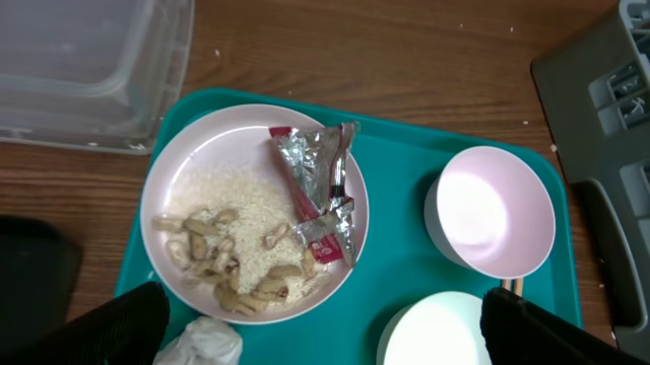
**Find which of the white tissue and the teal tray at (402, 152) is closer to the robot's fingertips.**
the white tissue

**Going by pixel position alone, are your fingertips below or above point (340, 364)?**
above

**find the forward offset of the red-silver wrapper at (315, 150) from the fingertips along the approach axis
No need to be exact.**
around 0.19 m

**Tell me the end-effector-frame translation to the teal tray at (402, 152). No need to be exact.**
right 0.08 m; down 0.05 m; forward 0.25 m

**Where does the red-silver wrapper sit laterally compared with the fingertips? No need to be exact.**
left 0.01 m

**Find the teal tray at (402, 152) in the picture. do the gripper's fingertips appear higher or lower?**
lower

